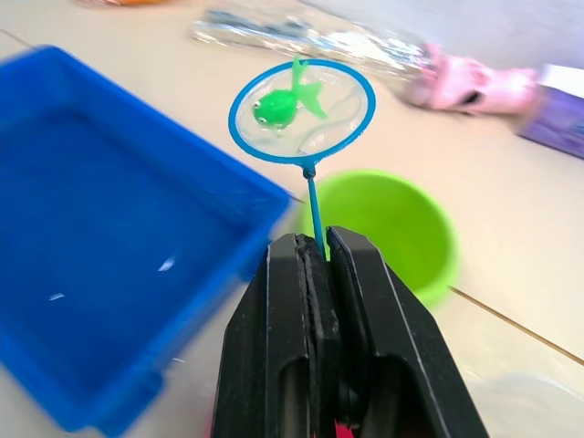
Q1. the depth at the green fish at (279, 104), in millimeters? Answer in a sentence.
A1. The green fish at (279, 104) appears at a camera distance of 182 mm.

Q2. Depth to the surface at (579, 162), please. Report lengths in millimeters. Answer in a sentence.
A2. The distance from the camera to the surface at (579, 162) is 433 mm.

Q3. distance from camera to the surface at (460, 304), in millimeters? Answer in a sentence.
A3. The surface at (460, 304) lies at roughly 315 mm from the camera.

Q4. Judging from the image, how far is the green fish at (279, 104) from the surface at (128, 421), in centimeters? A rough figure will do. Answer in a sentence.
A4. The actual distance between the green fish at (279, 104) and the surface at (128, 421) is close to 21 cm.

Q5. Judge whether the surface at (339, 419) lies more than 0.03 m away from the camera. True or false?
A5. True

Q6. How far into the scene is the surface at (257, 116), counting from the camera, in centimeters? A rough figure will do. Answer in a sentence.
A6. The camera sees the surface at (257, 116) at a depth of 18 cm.

